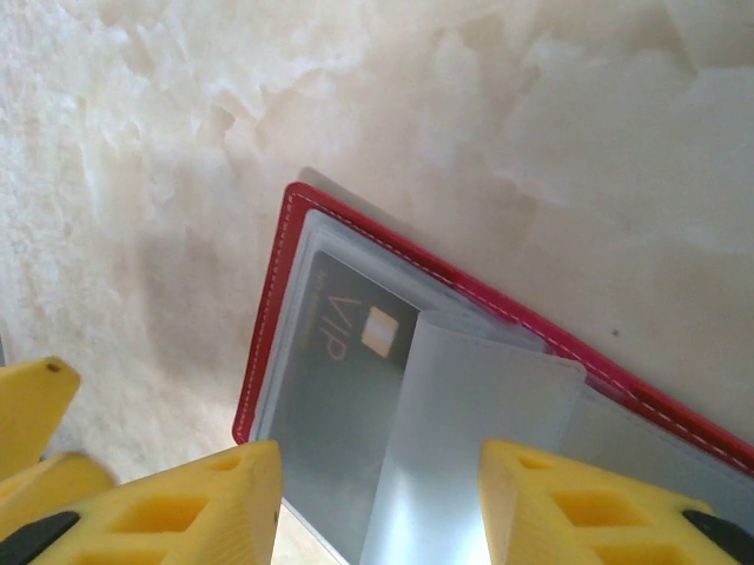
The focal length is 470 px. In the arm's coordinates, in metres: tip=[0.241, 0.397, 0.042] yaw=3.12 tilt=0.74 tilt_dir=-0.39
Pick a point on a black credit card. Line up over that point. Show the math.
Black credit card: pixel (336, 405)
Spot straight below the gripper: (402, 447)
Offset right in the picture ≈ -0.034 m
Offset up in the picture ≈ -0.006 m, after correcting for the viewing angle (in raw pixels, the point is above the landing spot)
Picture right, in the arm's axes = (cos(yaw), sin(yaw)) = (cos(3.12), sin(3.12)) = (-1.000, 0.022)
Picture up, in the arm's axes = (-sin(yaw), cos(yaw)) = (-0.022, -1.000)
Move = offset right × picture right + offset up × picture up = -0.034 × (-1.000, 0.022) + (-0.006) × (-0.022, -1.000) = (0.034, 0.005) m
Target = tip + move = (0.241, 0.397) + (0.034, 0.005) = (0.275, 0.402) m
Length of the move = √(0.034² + 0.005²) = 0.034 m
Already lined up (within 0.02 m)? 0.034 ≥ 0.02, so no
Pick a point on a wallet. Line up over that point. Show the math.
Wallet: pixel (391, 361)
Spot straight below the gripper: (402, 447)
Offset right in the picture ≈ -0.014 m
Offset up in the picture ≈ 0.012 m
Picture right, in the arm's axes = (cos(yaw), sin(yaw)) = (cos(3.12), sin(3.12)) = (-1.000, 0.022)
Picture up, in the arm's axes = (-sin(yaw), cos(yaw)) = (-0.022, -1.000)
Move = offset right × picture right + offset up × picture up = -0.014 × (-1.000, 0.022) + 0.012 × (-0.022, -1.000) = (0.014, -0.012) m
Target = tip + move = (0.241, 0.397) + (0.014, -0.012) = (0.255, 0.385) m
Length of the move = √(0.014² + (-0.012)²) = 0.018 m
Already lined up (within 0.02 m)? 0.018 < 0.02, so yes
